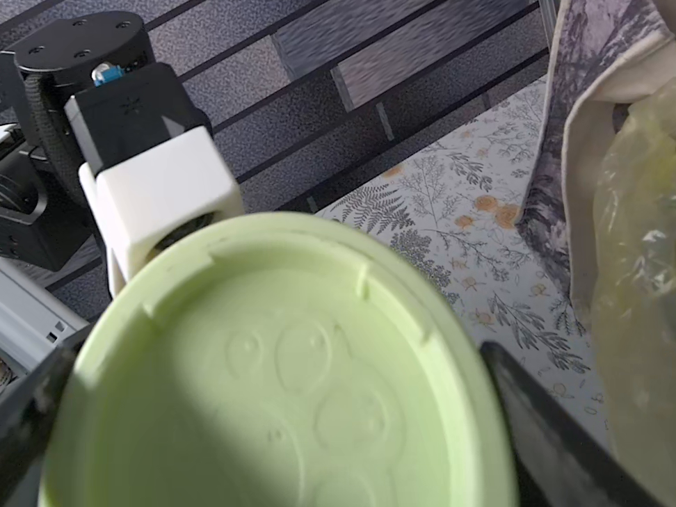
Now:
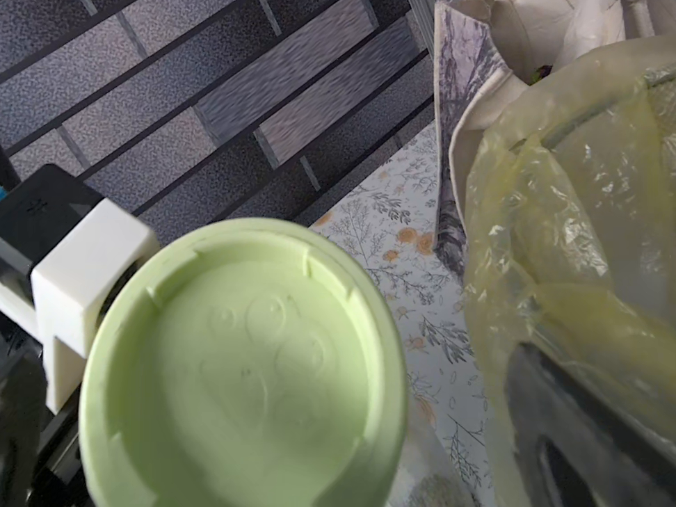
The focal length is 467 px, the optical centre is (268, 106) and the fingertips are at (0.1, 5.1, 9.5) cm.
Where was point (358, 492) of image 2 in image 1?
out of view
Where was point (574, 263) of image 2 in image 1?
out of view
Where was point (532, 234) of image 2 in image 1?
out of view
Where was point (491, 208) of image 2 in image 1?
[644, 206]
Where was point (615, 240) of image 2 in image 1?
out of view
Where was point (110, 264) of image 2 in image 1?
[177, 207]
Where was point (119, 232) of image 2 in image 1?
[198, 169]
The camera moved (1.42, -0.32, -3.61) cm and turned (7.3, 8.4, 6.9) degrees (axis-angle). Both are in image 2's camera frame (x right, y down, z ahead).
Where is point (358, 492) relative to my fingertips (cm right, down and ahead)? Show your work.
Same point in image 1: out of view, so can't triangulate
Depth by eye ≈ 9.5 cm
Right of the camera ≈ 1.8 cm
Down from the camera ≈ 7.4 cm
Offset = (right, down, depth) − fingertips = (1.8, 7.4, 9.5) − (0.1, 5.1, 9.5) = (1.7, 2.3, 0.0) cm
Between the fingers? no
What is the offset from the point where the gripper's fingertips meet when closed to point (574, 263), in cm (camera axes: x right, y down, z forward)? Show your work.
Same point in image 1: out of view, so can't triangulate
Depth by eye ≈ 22.5 cm
Right of the camera ≈ 14.7 cm
Down from the camera ≈ 7.1 cm
Offset = (right, down, depth) − fingertips = (14.7, 7.1, 22.5) − (0.1, 5.1, 9.5) = (14.6, 2.0, 13.0) cm
Between the fingers? no
